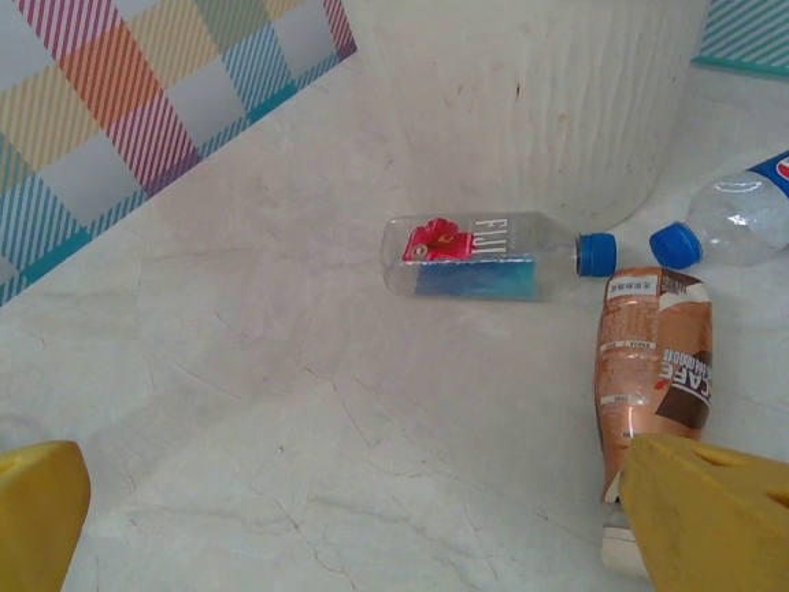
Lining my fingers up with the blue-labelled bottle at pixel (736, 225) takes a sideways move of 25 centimeters right.
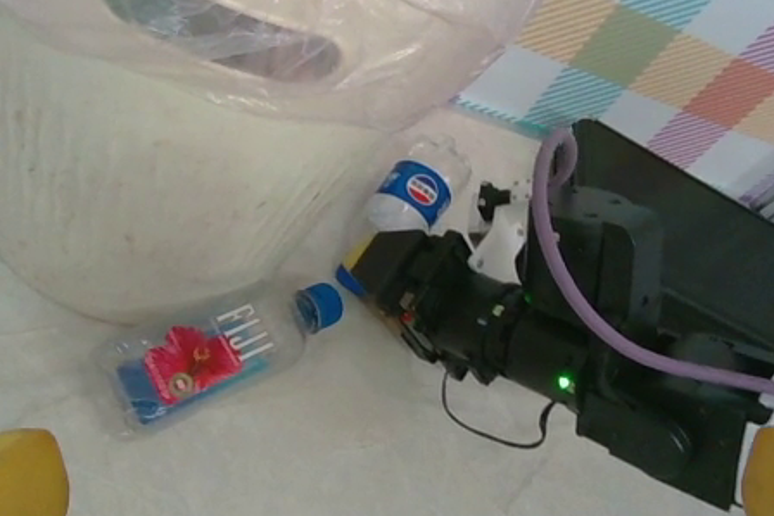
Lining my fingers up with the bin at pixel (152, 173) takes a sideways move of 11 centimeters left.
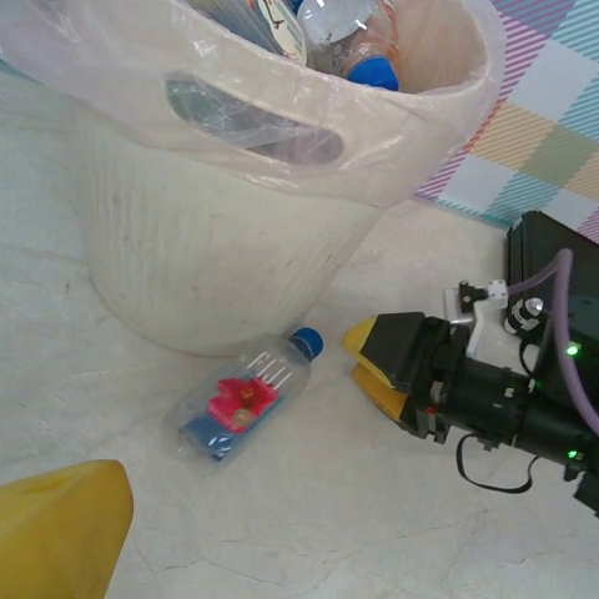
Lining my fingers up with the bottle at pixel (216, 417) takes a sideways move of 12 centimeters left.
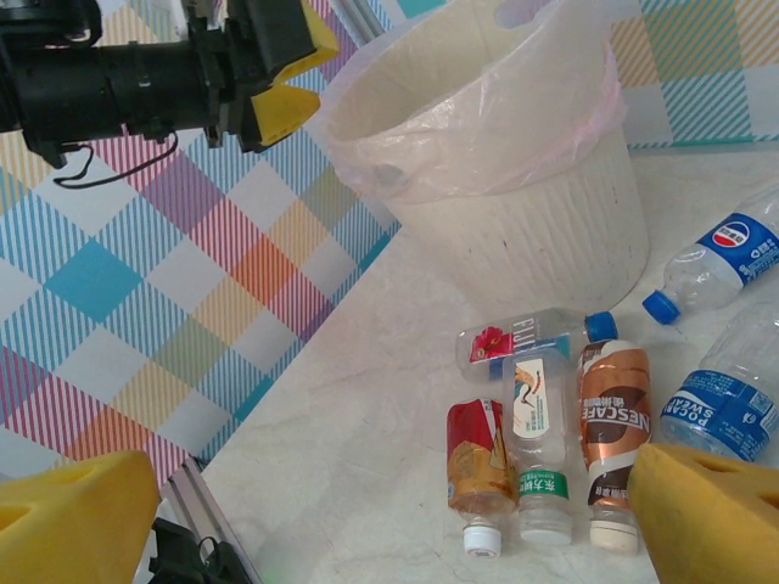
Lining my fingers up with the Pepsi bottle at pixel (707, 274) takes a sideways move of 29 centimeters right.
